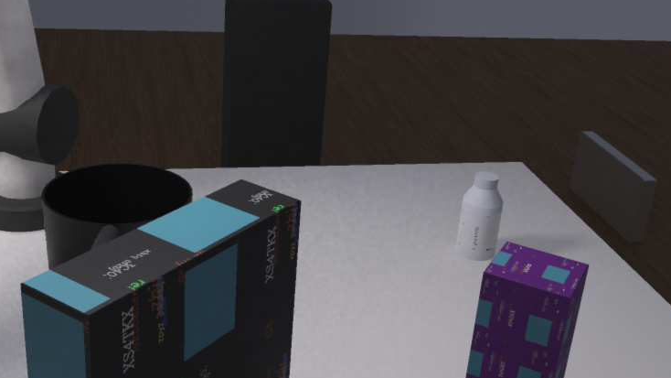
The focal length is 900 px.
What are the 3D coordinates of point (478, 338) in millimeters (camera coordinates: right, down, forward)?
(123, 128, 765)

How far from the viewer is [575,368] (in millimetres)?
961

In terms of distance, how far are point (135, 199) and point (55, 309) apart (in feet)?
2.171

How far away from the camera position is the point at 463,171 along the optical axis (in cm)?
144.0

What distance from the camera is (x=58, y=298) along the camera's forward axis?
1.620ft

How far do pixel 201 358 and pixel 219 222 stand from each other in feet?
0.290

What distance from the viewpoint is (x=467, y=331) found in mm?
1012

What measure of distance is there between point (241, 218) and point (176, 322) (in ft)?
0.285

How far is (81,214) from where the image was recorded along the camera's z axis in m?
1.128

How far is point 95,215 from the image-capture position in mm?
1141

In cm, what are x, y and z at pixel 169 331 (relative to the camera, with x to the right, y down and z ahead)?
(-10.0, 8.6, 54.6)

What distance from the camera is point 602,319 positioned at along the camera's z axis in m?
1.057

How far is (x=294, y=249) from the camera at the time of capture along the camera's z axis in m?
0.645

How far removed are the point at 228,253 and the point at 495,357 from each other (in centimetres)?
29.7

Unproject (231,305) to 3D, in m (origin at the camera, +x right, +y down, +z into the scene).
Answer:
(-0.069, 0.077, 0.596)

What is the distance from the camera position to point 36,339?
515 millimetres
